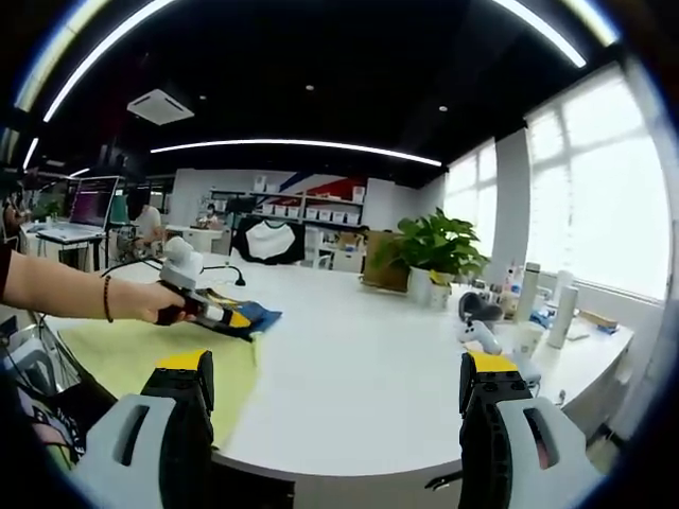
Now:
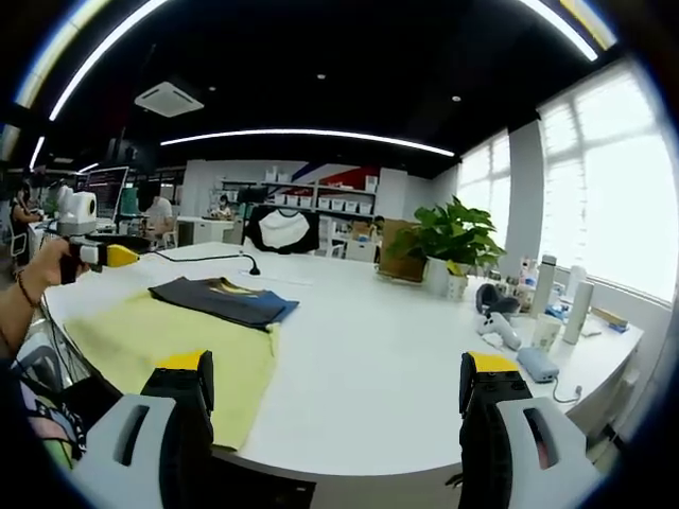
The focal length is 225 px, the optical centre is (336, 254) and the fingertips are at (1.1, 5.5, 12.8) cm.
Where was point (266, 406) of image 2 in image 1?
[249, 410]
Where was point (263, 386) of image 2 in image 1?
[246, 392]
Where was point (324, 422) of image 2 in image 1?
[303, 425]
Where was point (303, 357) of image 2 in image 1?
[285, 365]
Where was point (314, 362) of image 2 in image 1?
[295, 369]
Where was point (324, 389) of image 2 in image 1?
[304, 395]
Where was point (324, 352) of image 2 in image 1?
[305, 360]
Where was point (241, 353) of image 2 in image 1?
[224, 361]
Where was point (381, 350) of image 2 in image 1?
[362, 358]
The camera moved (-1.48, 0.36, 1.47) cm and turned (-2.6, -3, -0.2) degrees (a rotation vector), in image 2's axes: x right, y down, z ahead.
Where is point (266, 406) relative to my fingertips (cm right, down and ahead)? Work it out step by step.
Match in image 1: (249, 410)
Lens distortion: too large to triangulate
Estimated depth ~ 19.2 cm
Right of the camera ~ -7.5 cm
Down from the camera ~ 16.5 cm
Offset = (right, down, depth) - fingertips = (-7.5, 16.5, 19.2) - (1.1, 5.5, 12.8) = (-8.6, 11.0, 6.4) cm
Would closing now pinch that exact spot? no
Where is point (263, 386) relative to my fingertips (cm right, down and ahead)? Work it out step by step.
Match in image 1: (246, 392)
Lens distortion: too large to triangulate
Estimated depth ~ 22.4 cm
Right of the camera ~ -8.7 cm
Down from the camera ~ 15.9 cm
Offset = (right, down, depth) - fingertips = (-8.7, 15.9, 22.4) - (1.1, 5.5, 12.8) = (-9.8, 10.4, 9.6) cm
Would closing now pinch that exact spot? no
